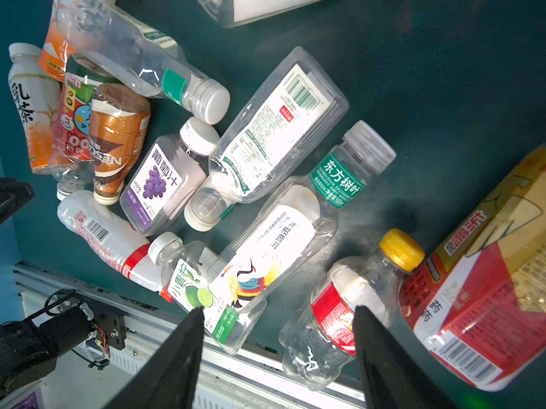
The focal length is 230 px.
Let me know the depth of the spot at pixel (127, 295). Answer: About 0.415 metres.
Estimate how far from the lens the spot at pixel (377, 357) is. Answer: About 0.073 metres.
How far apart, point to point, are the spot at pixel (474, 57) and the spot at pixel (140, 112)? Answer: About 0.327 metres.
